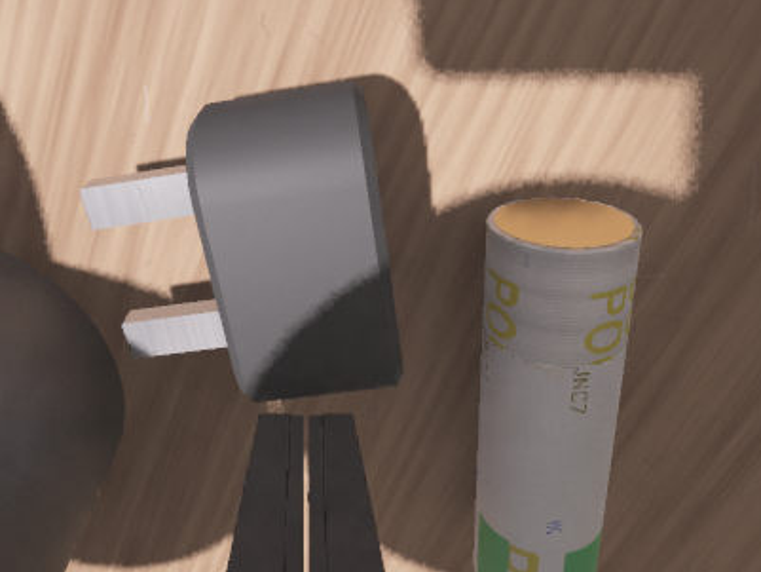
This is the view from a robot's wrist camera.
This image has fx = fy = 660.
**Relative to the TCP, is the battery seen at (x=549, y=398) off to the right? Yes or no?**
yes

